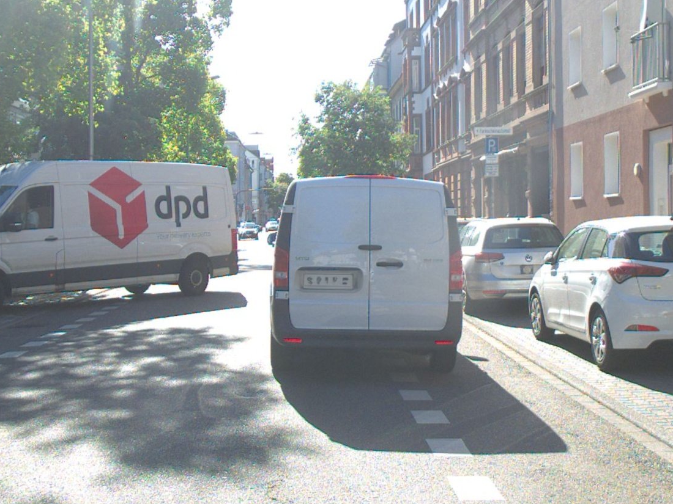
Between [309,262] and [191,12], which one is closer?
[309,262]

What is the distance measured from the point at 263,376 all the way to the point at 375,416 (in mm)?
2200

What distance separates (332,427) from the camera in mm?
7326

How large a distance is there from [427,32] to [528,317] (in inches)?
1688

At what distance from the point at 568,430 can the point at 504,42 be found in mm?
29395

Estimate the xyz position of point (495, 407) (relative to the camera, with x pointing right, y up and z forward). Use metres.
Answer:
(1.29, -1.21, 8.07)

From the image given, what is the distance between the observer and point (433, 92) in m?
53.7

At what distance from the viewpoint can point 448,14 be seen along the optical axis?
46.7 metres

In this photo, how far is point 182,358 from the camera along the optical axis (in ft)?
35.9

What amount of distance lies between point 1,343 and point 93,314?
3360mm

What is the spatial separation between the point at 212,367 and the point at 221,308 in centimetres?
675

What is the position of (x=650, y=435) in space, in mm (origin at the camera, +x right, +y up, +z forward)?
(2305, -1282, 7271)

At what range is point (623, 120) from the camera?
22061 mm

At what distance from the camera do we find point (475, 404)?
817 cm

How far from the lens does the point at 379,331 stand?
914 centimetres

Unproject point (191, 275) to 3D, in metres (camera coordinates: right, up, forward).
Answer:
(-2.87, -0.43, 19.51)

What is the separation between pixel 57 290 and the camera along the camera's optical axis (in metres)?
17.2

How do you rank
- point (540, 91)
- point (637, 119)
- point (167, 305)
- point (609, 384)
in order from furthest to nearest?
point (540, 91) → point (637, 119) → point (167, 305) → point (609, 384)

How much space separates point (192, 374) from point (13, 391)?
1657 millimetres

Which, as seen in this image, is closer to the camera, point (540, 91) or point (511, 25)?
point (540, 91)

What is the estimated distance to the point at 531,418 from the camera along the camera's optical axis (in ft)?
25.5

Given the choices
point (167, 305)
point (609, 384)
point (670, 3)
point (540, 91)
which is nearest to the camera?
point (609, 384)

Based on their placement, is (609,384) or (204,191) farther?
(204,191)
